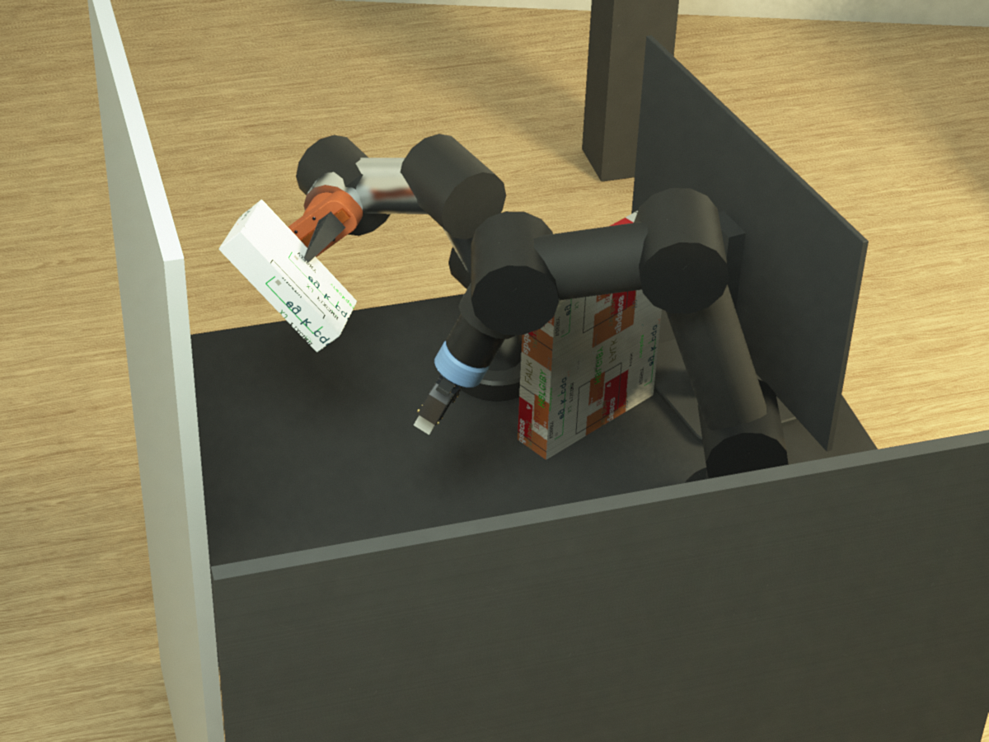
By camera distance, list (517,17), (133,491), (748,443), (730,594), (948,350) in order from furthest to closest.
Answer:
(517,17), (948,350), (133,491), (748,443), (730,594)

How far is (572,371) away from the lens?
8.563 ft

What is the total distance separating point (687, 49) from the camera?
4890 mm

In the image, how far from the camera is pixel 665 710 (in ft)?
7.698

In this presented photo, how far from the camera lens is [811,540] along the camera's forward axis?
2234mm

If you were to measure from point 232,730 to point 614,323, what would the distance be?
0.780 metres

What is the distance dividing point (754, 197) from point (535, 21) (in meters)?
2.513

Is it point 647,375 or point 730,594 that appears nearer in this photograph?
point 730,594

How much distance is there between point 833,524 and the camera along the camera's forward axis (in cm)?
222.8

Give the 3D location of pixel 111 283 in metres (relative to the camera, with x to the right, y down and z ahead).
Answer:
(-0.777, -0.178, 4.083)

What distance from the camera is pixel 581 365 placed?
261.9cm

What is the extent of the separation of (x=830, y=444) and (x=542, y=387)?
1.229 ft

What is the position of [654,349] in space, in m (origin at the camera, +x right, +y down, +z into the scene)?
(0.217, -0.030, 2.726)

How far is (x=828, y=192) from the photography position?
441.7 cm

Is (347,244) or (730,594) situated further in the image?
(347,244)

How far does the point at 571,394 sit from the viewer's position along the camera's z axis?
263.6 centimetres

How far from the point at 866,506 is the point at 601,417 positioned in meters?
0.565

